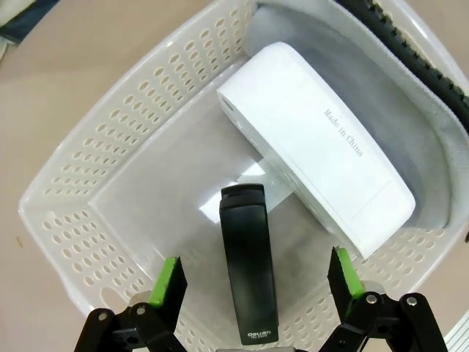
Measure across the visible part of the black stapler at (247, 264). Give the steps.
Physical span: about 2.8 cm
Edges: (227, 267), (271, 262)
Apparent span = sqrt((271 - 227)^2 + (267 - 262)^2) = 44 px
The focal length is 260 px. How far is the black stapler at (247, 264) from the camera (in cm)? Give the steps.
Depth = focal length * physical span / apparent span = 260 * 2.8 / 44 = 16.5 cm
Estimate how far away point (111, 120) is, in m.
0.150
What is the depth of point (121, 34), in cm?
20.5
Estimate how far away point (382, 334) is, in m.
0.087
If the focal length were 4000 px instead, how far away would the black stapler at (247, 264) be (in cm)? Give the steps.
Depth = focal length * physical span / apparent span = 4000 * 2.8 / 44 = 254.5 cm
